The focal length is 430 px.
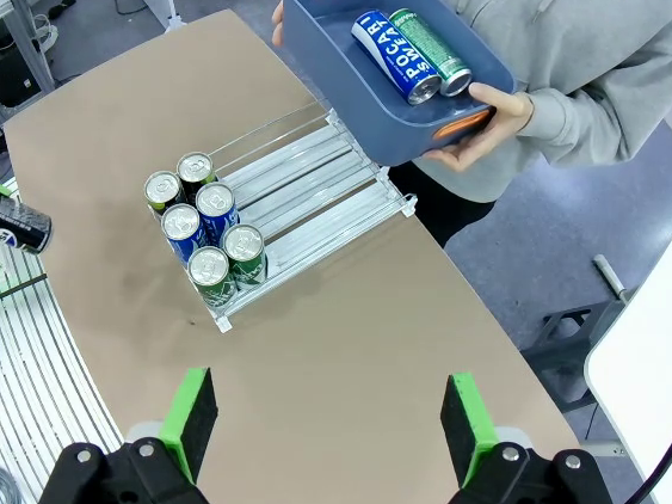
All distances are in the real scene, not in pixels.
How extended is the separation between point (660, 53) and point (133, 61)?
960 mm

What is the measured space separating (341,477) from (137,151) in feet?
2.156

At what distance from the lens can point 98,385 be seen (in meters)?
0.567

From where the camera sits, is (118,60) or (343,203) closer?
(343,203)

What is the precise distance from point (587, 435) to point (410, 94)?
5.758 ft

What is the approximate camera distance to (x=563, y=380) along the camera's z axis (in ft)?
5.231

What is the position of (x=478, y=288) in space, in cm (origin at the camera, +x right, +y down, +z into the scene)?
(58.5, 14.8, 169.9)

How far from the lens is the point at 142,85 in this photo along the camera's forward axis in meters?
0.781

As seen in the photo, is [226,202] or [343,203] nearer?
[226,202]

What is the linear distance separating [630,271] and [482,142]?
1941mm

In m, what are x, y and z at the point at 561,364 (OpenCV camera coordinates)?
(0.805, 0.395, 1.346)

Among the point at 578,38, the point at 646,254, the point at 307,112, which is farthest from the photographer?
the point at 646,254

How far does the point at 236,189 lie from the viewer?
70.7cm

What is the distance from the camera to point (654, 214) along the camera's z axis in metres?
2.001

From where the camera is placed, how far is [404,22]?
509mm

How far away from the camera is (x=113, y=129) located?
2.409ft

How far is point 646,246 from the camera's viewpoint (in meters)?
1.909

